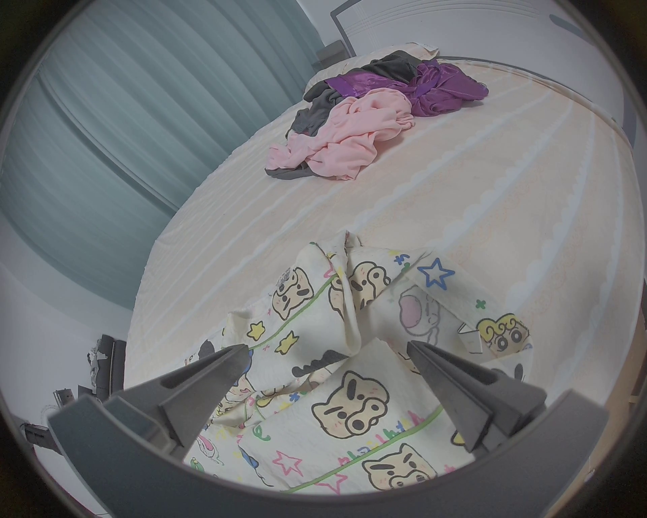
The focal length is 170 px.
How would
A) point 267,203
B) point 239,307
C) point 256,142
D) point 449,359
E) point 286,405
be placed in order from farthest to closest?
point 256,142 → point 267,203 → point 239,307 → point 286,405 → point 449,359

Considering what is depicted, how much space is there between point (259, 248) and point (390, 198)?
0.634ft

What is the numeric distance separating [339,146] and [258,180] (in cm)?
26.4

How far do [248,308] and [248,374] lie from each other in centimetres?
8.3

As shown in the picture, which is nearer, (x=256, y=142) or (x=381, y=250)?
(x=381, y=250)

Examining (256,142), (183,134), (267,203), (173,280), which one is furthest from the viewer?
(183,134)

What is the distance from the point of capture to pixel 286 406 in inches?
4.27

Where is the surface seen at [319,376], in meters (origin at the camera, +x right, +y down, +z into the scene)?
(-0.003, 0.101, 0.135)

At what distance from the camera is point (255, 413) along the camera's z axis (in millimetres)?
112

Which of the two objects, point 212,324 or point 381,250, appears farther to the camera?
point 212,324

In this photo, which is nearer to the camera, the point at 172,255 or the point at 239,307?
the point at 239,307

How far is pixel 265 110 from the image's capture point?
0.992 meters

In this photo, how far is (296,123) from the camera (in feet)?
1.039

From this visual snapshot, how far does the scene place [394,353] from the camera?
0.101m

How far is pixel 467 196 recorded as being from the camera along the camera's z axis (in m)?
0.142

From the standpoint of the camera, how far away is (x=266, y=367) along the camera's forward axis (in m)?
0.124

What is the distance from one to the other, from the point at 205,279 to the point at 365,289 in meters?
0.310

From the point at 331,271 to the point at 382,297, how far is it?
5.0cm

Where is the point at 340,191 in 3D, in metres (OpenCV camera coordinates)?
(0.024, -0.094, 0.231)

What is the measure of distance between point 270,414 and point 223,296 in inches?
7.55

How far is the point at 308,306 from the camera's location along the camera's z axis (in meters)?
0.138

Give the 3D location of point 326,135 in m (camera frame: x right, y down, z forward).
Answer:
(0.005, -0.187, 0.229)

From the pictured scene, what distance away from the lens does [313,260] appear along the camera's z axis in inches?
5.87
